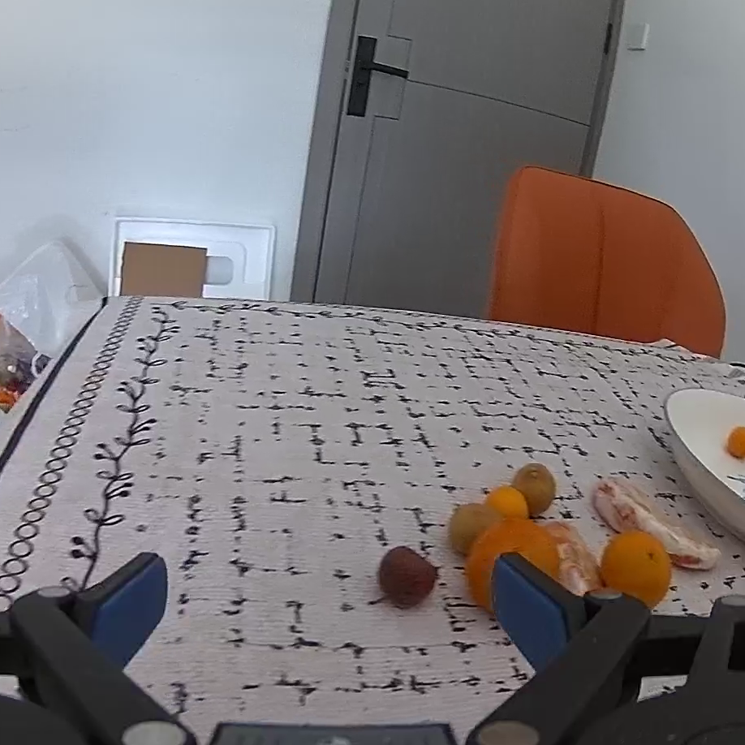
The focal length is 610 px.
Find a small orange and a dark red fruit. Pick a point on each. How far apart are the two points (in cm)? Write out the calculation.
Small orange: pixel (633, 563), depth ≈ 24.3 cm
Dark red fruit: pixel (408, 574), depth ≈ 24.1 cm
Offset in the image plane ≈ 10.4 cm
Depth offset = 24.3 - 24.1 = 0.2 cm
Distance = √(offset in the image plane² + depth offset²) = √(10.4² + 0.2²) = 10.4 cm
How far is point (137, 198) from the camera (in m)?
1.58
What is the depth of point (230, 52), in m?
1.42
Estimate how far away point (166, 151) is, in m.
1.53
